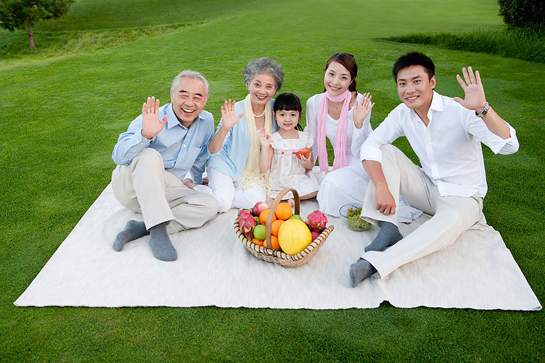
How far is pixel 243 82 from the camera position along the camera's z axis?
26.0 feet

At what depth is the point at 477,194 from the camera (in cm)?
330

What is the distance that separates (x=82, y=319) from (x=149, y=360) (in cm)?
55

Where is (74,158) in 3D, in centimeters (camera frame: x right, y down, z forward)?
(-214, -25, 500)

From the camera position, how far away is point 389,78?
26.3 feet

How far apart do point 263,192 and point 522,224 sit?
6.91 feet

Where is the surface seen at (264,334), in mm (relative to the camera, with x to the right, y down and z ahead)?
(-46, 845, 2561)

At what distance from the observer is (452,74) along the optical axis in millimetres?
8281

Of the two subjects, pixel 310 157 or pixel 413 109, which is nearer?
pixel 413 109

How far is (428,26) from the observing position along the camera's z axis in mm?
12273

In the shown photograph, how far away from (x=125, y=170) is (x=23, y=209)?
3.77 feet

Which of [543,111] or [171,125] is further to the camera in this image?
[543,111]

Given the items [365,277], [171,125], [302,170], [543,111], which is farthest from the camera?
[543,111]

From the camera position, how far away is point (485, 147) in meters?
5.18

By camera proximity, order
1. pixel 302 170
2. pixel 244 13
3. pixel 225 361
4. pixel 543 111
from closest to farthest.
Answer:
pixel 225 361 < pixel 302 170 < pixel 543 111 < pixel 244 13

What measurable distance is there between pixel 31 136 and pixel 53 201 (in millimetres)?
1973

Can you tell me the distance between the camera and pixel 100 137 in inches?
221

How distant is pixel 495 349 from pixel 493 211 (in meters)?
1.71

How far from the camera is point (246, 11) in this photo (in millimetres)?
16219

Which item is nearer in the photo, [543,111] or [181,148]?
[181,148]

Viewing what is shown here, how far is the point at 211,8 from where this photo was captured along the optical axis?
17484 millimetres

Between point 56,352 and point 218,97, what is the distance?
5307 mm

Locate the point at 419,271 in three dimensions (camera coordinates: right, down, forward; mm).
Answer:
(971, 595, 3047)
